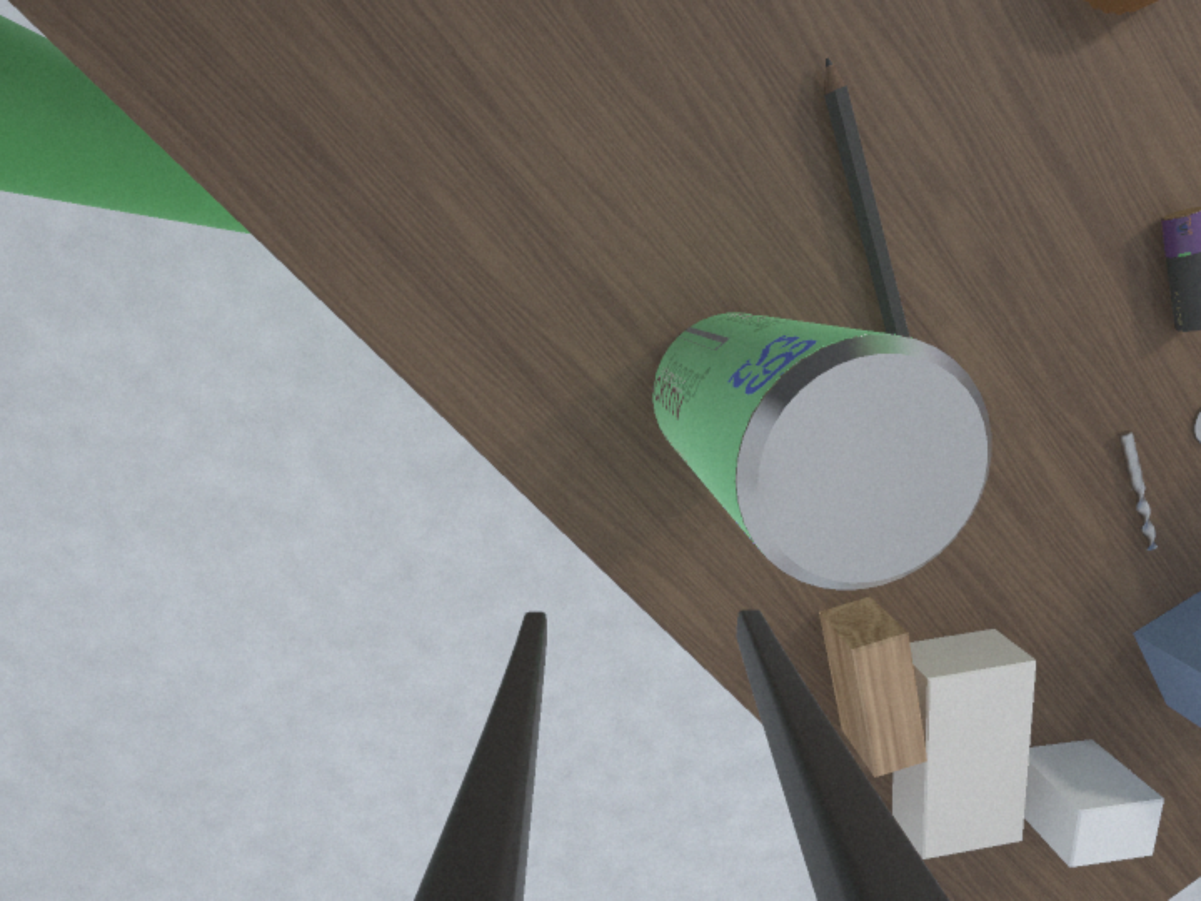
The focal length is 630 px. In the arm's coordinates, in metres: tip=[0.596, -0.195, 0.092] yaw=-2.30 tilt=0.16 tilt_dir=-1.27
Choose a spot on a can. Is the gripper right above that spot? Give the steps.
Can: pixel (828, 442)
Where the gripper would land: (586, 446)
Offset right in the picture: about 0.048 m
Offset up in the picture: about 0.031 m
Picture right, in the arm's axes = (cos(yaw), sin(yaw)) = (cos(-2.30), sin(-2.30)) = (-0.666, -0.746)
Picture up, in the arm's axes = (-sin(yaw), cos(yaw)) = (0.746, -0.666)
Move = offset right * picture right + offset up * picture up = 0.048 * (-0.666, -0.746) + 0.031 * (0.746, -0.666) = (-0.009, -0.056) m
Goal = tip + move = (0.596, -0.195) + (-0.009, -0.056) = (0.587, -0.251) m
Length of the move = sqrt((-0.009)^2 + (-0.056)^2) = 0.057 m
Lined up (within 0.02 m)? 0.057 >= 0.02, so no
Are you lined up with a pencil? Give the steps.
Pencil: pixel (864, 201)
Where the gripper would land: (586, 446)
Offset right in the picture: about 0.110 m
Offset up in the picture: about 0.098 m
Picture right, in the arm's axes = (cos(yaw), sin(yaw)) = (cos(-2.30), sin(-2.30)) = (-0.666, -0.746)
Picture up, in the arm's axes = (-sin(yaw), cos(yaw)) = (0.746, -0.666)
Move = offset right * picture right + offset up * picture up = 0.110 * (-0.666, -0.746) + 0.098 * (0.746, -0.666) = (0.000, -0.147) m
Goal = tip + move = (0.596, -0.195) + (0.000, -0.147) = (0.596, -0.342) m
Length of the move = sqrt(0.000^2 + (-0.147)^2) = 0.147 m
Lined up (within 0.02 m)? 0.147 >= 0.02, so no
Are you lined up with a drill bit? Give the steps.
Drill bit: pixel (1136, 484)
Where the gripper would land: (586, 446)
Offset right in the picture: about 0.259 m
Offset up in the picture: about -0.024 m
Picture right, in the arm's axes = (cos(yaw), sin(yaw)) = (cos(-2.30), sin(-2.30)) = (-0.666, -0.746)
Picture up, in the arm's axes = (-sin(yaw), cos(yaw)) = (0.746, -0.666)
Move = offset right * picture right + offset up * picture up = 0.259 * (-0.666, -0.746) + (-0.024) * (0.746, -0.666) = (-0.190, -0.177) m
Goal = tip + move = (0.596, -0.195) + (-0.190, -0.177) = (0.406, -0.372) m
Length of the move = sqrt((-0.190)^2 + (-0.177)^2) = 0.260 m
Lined up (within 0.02 m)? 0.260 >= 0.02, so no
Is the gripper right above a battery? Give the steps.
Battery: pixel (1185, 266)
Where the gripper would land: (586, 446)
Offset right in the picture: about 0.251 m
Offset up in the picture: about 0.074 m
Picture right, in the arm's axes = (cos(yaw), sin(yaw)) = (cos(-2.30), sin(-2.30)) = (-0.666, -0.746)
Picture up, in the arm's axes = (-sin(yaw), cos(yaw)) = (0.746, -0.666)
Move = offset right * picture right + offset up * picture up = 0.251 * (-0.666, -0.746) + 0.074 * (0.746, -0.666) = (-0.112, -0.237) m
Goal = tip + move = (0.596, -0.195) + (-0.112, -0.237) = (0.484, -0.432) m
Length of the move = sqrt((-0.112)^2 + (-0.237)^2) = 0.262 m
Lined up (within 0.02 m)? 0.262 >= 0.02, so no
